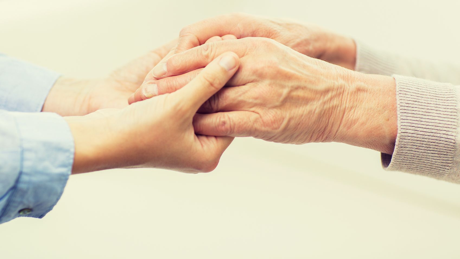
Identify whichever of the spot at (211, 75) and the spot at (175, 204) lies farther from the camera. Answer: spot at (175, 204)
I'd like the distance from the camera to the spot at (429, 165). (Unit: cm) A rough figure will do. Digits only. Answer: 64
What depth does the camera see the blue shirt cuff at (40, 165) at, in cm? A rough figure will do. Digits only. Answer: 55
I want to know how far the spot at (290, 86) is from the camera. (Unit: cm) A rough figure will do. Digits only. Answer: 62
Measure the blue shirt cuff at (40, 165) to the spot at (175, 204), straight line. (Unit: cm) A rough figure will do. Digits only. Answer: 27
